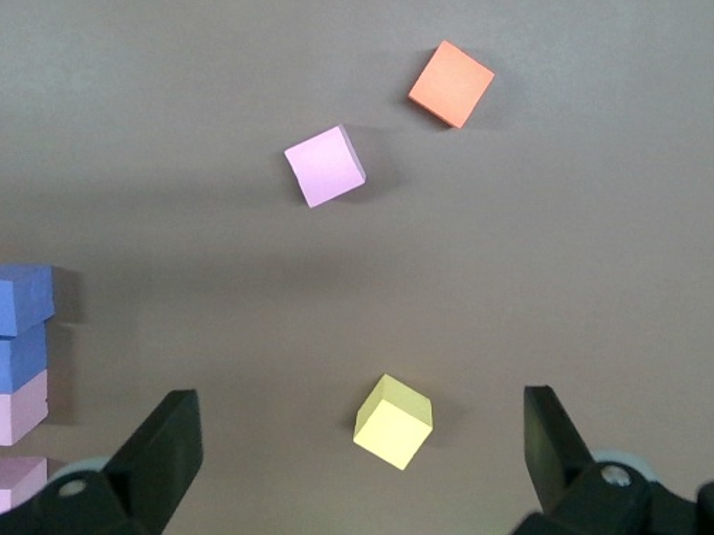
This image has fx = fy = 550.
(1) How wide should I open the fingers to get around the orange block at pixel (454, 81)? Measure in centimetres.
Solution: My estimate is 6 cm.
(2) Please work out how wide the yellow block at pixel (393, 422) is. Measure in centimetres.
Solution: I'd put it at 7 cm.
(3) Distance, the yellow block at pixel (393, 422) to the orange block at pixel (454, 81)? Measure in centimetres.
Solution: Roughly 36 cm.
(4) distance camera the purple block at pixel (325, 162)
Measure in centimetres.
Solution: Approximately 53 cm.
(5) Report the depth value at the orange block at pixel (454, 81). Measure in centimetres.
Solution: Maybe 52 cm.
